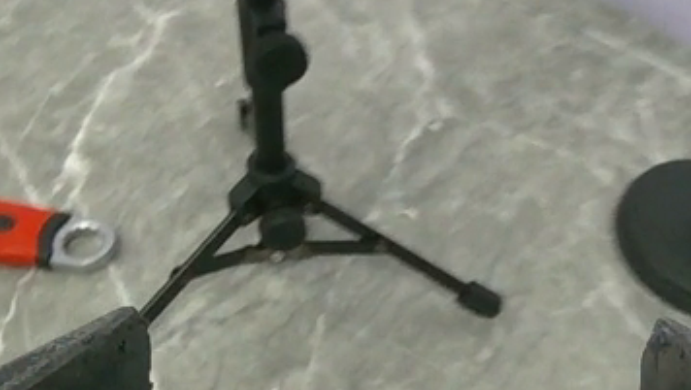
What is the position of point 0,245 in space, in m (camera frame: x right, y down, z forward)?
(-0.164, 0.025, 0.418)

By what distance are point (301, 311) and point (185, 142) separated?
0.446 ft

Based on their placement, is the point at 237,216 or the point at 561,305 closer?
the point at 237,216

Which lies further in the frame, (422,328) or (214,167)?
(214,167)

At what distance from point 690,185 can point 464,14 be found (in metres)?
0.210

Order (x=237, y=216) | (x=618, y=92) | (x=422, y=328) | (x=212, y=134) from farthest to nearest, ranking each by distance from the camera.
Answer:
(x=618, y=92), (x=212, y=134), (x=422, y=328), (x=237, y=216)

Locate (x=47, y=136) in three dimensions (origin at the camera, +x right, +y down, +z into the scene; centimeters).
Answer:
(-16.6, -3.2, 49.1)

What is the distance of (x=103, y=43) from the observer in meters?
0.550

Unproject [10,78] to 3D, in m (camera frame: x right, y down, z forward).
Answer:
(-0.197, -0.069, 0.523)

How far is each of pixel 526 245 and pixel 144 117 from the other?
233 mm

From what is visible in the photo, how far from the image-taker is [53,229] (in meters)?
0.428

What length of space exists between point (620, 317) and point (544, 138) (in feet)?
0.437

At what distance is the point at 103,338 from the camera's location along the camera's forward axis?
0.426 feet

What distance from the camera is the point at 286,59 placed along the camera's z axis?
0.318 meters

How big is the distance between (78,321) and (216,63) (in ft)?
0.656

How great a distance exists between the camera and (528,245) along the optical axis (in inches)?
17.57

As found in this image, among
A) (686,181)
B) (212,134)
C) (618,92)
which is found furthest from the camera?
(618,92)

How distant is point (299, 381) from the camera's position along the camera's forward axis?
0.387 meters

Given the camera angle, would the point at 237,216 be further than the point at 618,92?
No

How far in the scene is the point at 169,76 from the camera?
1.741ft

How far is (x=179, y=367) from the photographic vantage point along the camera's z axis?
391 mm

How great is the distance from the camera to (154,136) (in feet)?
1.622

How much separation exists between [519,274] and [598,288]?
4.3 centimetres
